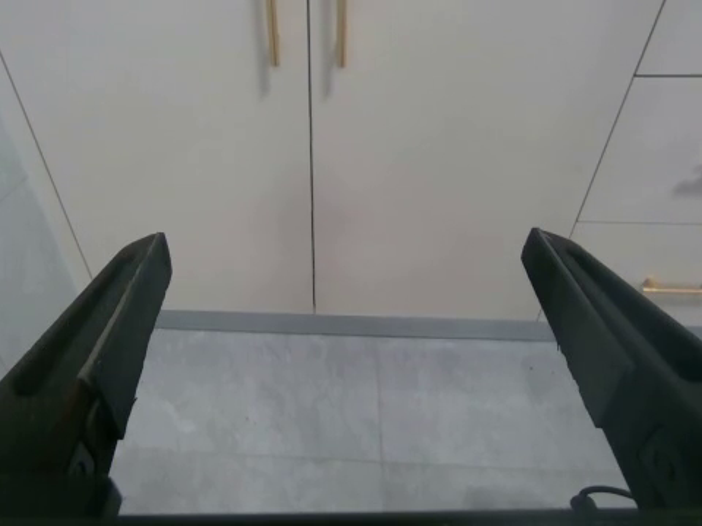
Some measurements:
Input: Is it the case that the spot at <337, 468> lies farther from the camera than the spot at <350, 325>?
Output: no
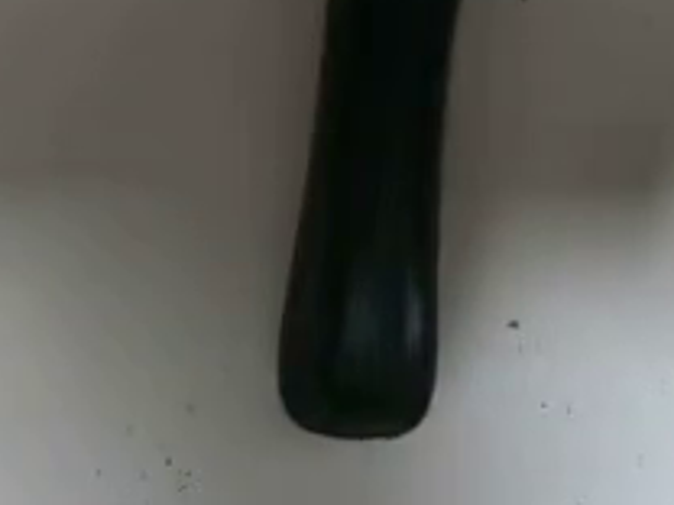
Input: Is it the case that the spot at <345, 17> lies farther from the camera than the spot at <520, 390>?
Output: no
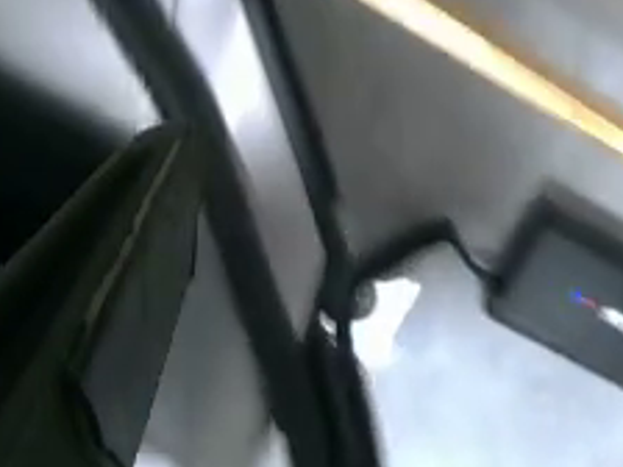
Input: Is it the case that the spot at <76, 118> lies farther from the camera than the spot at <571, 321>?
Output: no
